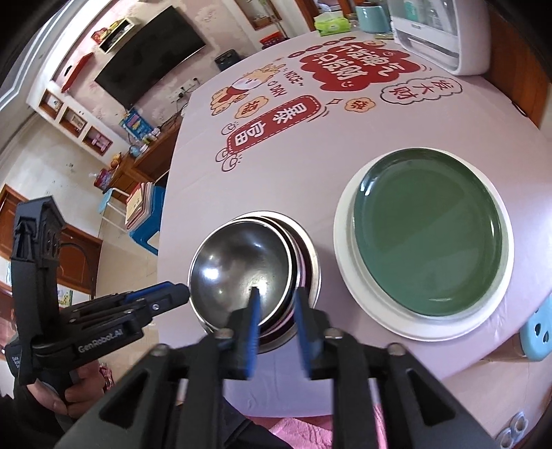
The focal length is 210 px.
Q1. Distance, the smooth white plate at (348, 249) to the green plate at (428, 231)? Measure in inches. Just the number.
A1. 3.4

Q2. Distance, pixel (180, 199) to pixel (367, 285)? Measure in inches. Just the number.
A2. 15.4

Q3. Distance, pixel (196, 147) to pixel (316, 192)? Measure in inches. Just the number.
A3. 14.6

